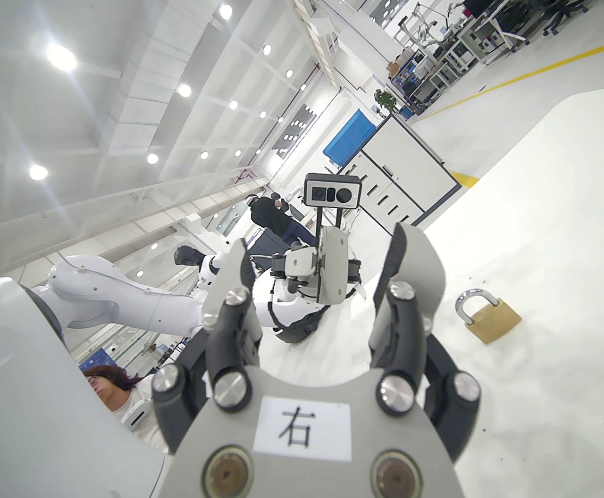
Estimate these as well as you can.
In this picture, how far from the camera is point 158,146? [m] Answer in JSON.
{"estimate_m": 3.706}

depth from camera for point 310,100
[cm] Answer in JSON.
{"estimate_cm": 561.7}

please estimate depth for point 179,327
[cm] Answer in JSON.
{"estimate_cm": 45.1}

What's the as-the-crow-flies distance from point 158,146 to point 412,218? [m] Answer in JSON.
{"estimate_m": 4.112}

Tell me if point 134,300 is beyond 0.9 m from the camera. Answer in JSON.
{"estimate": false}

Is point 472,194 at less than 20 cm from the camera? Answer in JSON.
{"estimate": false}

